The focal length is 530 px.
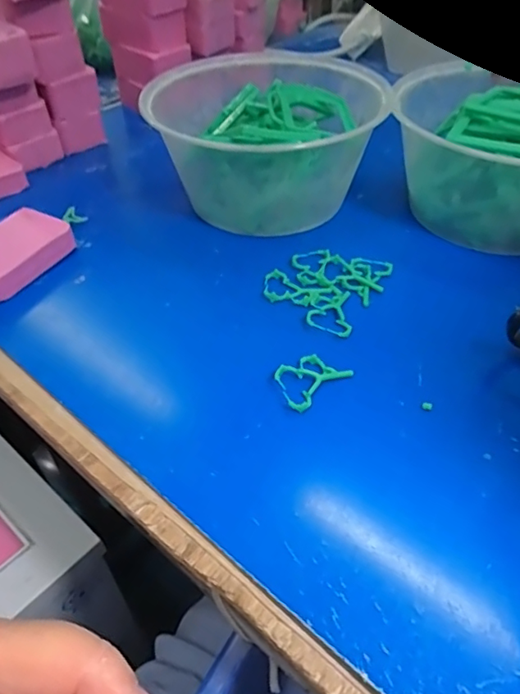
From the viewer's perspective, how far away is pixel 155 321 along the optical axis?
0.313 m

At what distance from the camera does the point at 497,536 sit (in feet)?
0.712

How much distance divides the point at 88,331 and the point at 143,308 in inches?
1.39

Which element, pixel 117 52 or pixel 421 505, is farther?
pixel 117 52

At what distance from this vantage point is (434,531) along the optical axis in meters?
0.220

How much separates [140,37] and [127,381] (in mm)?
350

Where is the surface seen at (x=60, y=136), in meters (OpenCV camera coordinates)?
(-0.169, -0.178, 0.449)

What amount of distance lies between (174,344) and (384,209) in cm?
20.0

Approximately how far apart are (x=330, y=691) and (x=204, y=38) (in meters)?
0.510

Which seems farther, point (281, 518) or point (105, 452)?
point (105, 452)

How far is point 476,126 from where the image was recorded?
1.038 ft

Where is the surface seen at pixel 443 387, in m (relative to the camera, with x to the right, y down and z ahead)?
(0.094, 0.021, 0.274)

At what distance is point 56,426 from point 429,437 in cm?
18.1

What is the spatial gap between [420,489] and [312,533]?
5.4 cm

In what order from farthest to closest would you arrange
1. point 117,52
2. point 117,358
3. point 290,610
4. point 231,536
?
point 117,52 → point 117,358 → point 231,536 → point 290,610

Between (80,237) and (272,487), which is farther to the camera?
(80,237)

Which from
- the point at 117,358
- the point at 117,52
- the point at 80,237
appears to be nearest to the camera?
the point at 117,358

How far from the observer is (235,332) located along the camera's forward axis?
305 millimetres

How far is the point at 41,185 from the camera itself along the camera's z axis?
1.407ft

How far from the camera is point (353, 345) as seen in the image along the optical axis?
29.3 cm

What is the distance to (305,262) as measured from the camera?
1.121ft

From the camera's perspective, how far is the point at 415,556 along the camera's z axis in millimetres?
212

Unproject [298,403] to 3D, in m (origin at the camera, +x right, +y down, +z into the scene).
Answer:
(0.019, 0.028, 0.260)
